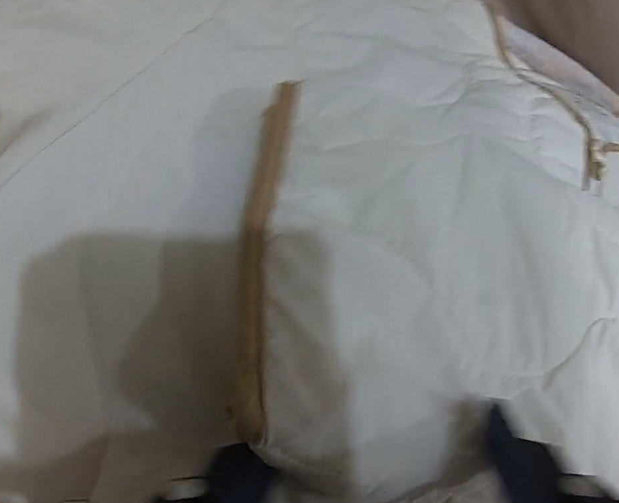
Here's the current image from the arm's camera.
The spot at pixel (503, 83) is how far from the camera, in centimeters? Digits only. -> 14.9
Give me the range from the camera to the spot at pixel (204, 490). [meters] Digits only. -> 0.074
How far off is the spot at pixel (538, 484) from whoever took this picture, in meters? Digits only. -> 0.068
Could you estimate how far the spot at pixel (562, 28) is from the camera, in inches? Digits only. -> 10.0
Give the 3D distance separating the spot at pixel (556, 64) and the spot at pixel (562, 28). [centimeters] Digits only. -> 3.4
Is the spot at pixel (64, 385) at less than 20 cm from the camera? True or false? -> true
